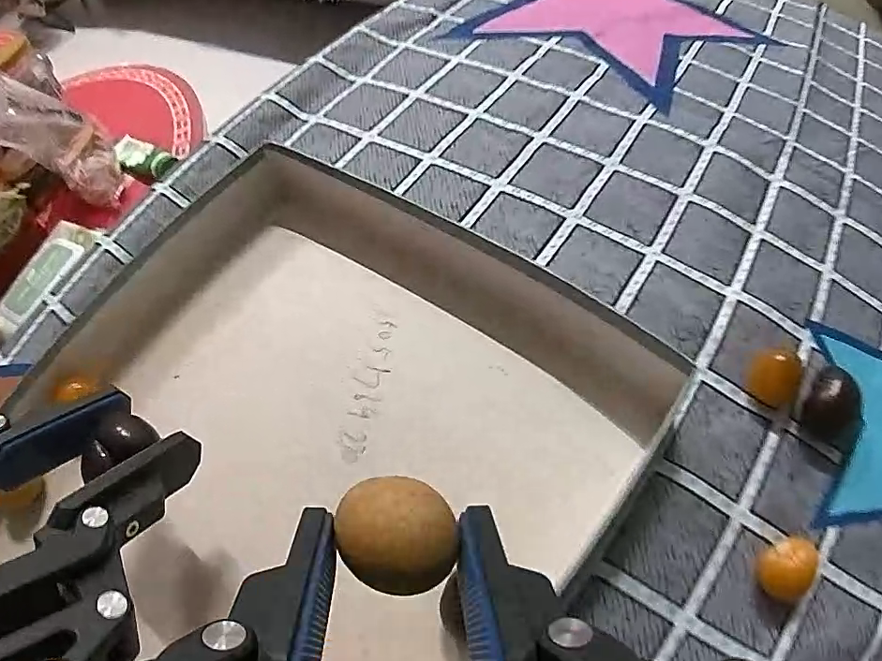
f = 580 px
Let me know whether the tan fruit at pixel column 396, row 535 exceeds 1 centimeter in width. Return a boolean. True
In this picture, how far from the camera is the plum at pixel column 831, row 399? About 16.5 centimeters.
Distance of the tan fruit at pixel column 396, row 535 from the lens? About 10.7 centimeters.
